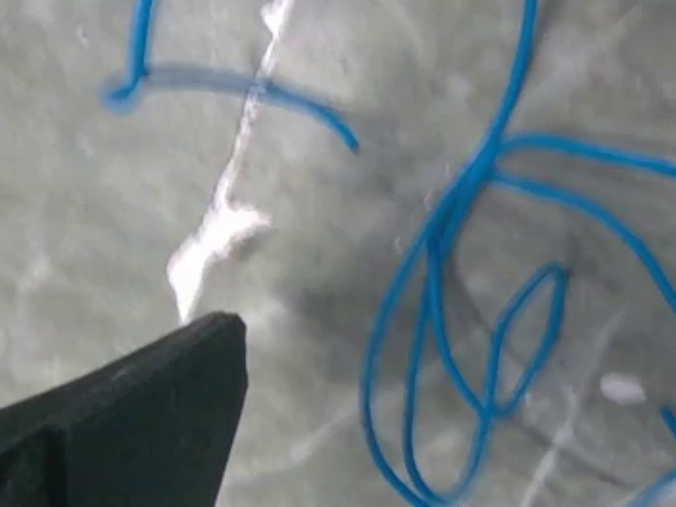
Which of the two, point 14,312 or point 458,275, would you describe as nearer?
point 458,275

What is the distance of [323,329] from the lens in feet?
0.56

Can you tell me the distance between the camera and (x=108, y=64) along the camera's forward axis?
6.37 inches

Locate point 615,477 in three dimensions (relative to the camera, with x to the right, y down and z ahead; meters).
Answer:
(0.056, 0.045, 0.162)

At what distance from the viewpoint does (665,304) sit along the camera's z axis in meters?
0.14

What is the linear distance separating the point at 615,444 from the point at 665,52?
7.8 centimetres

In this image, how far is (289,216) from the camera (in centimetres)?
16.2

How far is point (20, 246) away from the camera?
0.19 meters

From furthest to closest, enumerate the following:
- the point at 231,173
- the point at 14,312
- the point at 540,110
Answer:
the point at 14,312, the point at 231,173, the point at 540,110

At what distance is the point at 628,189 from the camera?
0.451 feet

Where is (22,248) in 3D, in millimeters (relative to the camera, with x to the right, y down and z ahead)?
(-62, -1, 187)

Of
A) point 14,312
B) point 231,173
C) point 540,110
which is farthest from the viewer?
point 14,312

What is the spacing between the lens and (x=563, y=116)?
0.446ft

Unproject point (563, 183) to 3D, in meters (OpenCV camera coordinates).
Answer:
(0.039, -0.012, 0.141)

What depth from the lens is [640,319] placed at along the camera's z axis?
14.6cm

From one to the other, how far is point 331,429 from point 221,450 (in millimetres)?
40

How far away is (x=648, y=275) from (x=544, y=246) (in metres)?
0.02

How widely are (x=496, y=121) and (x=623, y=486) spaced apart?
0.261 feet

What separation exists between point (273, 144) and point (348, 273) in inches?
1.10

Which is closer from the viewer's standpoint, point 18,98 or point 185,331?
point 185,331

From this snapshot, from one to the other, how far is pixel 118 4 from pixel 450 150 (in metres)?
0.06

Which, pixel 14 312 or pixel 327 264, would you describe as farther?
pixel 14 312

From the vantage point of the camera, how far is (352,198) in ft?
0.51
